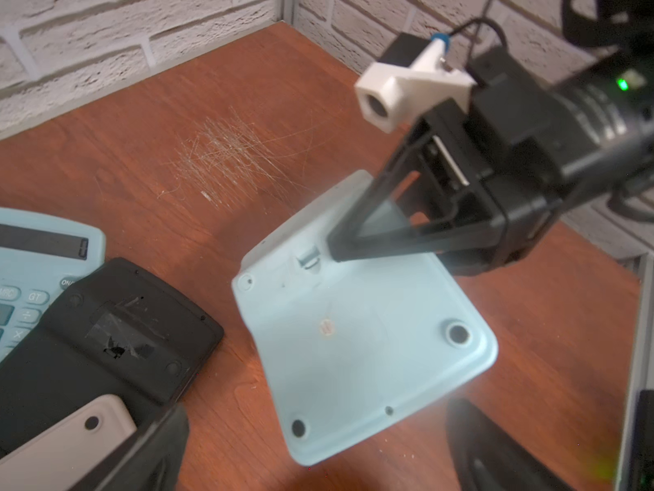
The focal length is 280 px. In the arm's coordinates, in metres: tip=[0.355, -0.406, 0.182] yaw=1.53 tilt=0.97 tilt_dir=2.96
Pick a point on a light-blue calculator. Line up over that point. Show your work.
Light-blue calculator: pixel (15, 254)
Where the gripper would land: (298, 409)
Error right in the image ≈ -0.227 m
Error up in the image ≈ 0.106 m
Image right, in the arm's axes = (cos(yaw), sin(yaw)) = (cos(1.53), sin(1.53)) = (0.041, 0.999)
Image up, in the arm's axes = (-sin(yaw), cos(yaw)) = (-0.999, 0.041)
Move = error right * image right + error up * image up = -0.227 * (0.041, 0.999) + 0.106 * (-0.999, 0.041) = (-0.115, -0.222) m
Target = tip + move = (0.355, -0.406) + (-0.115, -0.222) = (0.240, -0.628) m
Length of the move = sqrt((-0.115)^2 + (-0.222)^2) = 0.250 m
Lined up before moving (within 0.02 m)? 0.250 >= 0.02, so no
